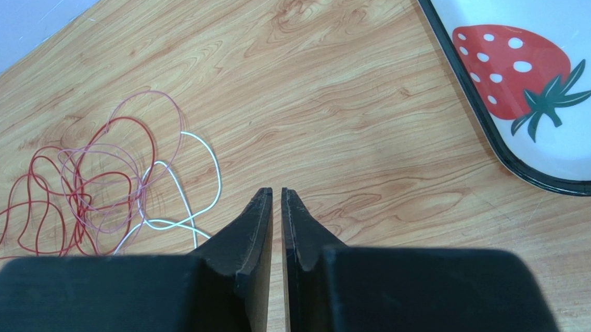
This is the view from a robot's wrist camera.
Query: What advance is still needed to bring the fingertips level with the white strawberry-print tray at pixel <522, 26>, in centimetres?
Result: 12.1
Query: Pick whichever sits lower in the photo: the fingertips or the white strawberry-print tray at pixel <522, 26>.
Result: the fingertips
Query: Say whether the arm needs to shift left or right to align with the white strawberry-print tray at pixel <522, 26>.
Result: right
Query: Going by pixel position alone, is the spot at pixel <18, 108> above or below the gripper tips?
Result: above
